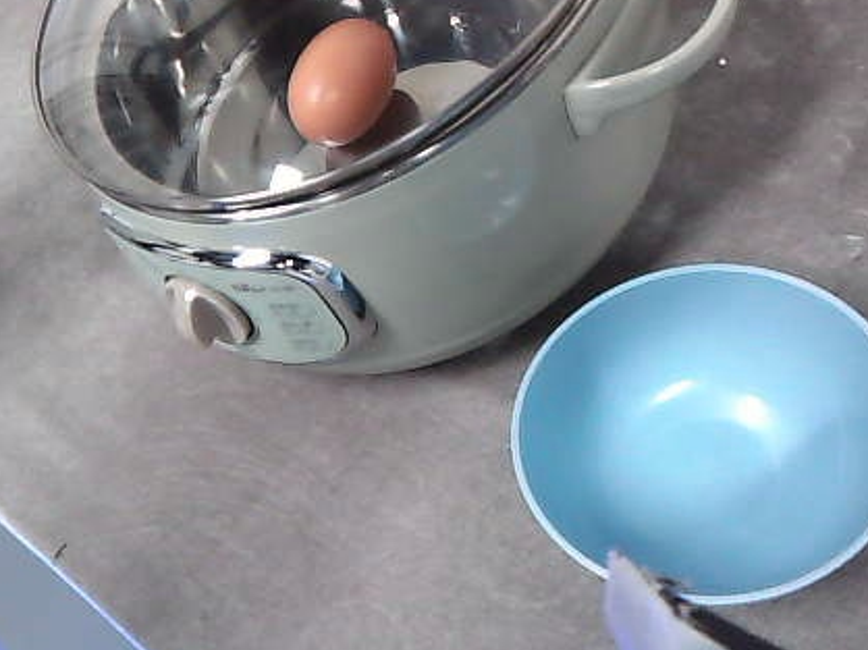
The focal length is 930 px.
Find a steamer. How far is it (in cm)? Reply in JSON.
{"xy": [447, 229], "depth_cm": 32.0}
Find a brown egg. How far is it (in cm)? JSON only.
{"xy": [343, 77], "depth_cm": 39.3}
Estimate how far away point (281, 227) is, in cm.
31.4
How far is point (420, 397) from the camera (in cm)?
41.1
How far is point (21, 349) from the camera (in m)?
0.520
